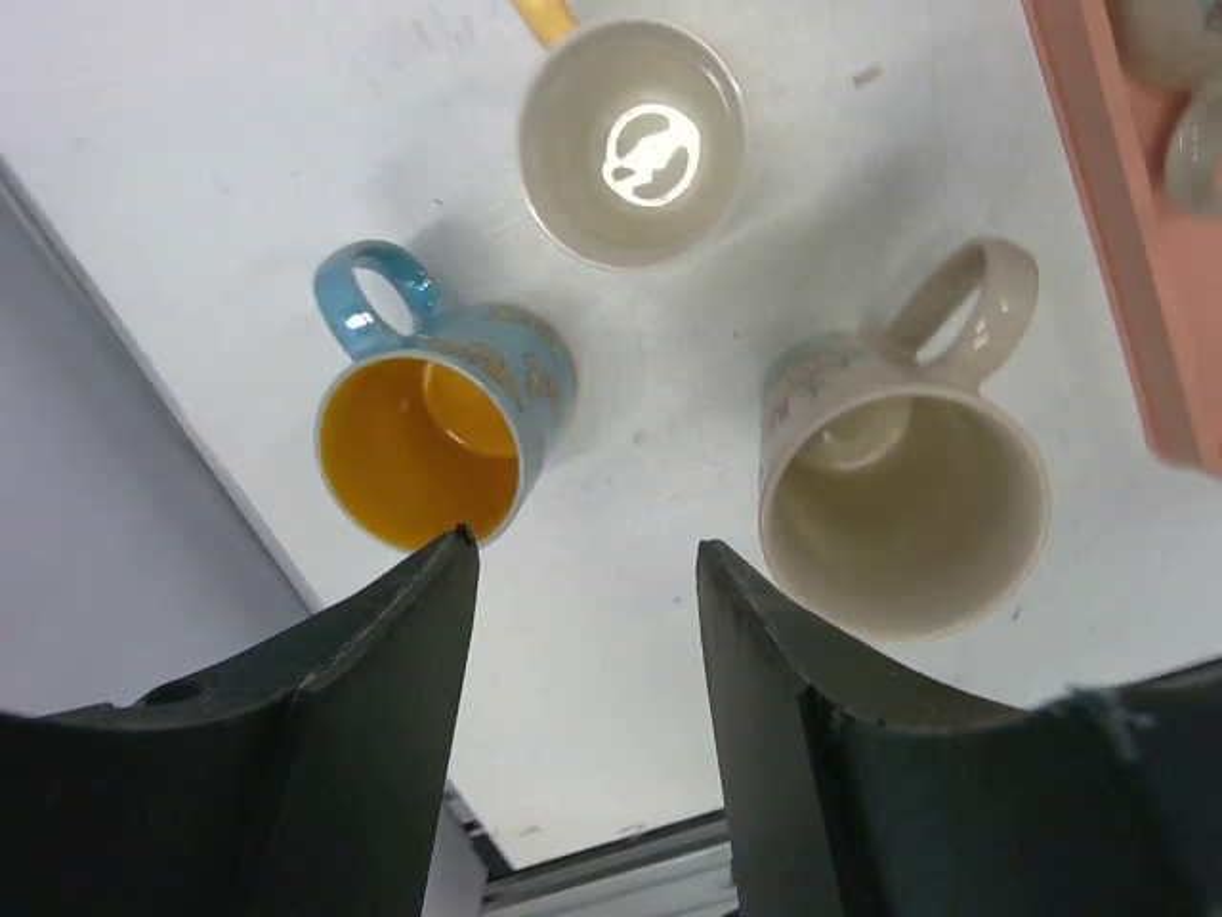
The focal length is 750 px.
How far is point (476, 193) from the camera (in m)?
0.36
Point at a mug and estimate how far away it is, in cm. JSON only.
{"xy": [905, 495], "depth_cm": 33.9}
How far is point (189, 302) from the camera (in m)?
0.40
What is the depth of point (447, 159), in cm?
35.6
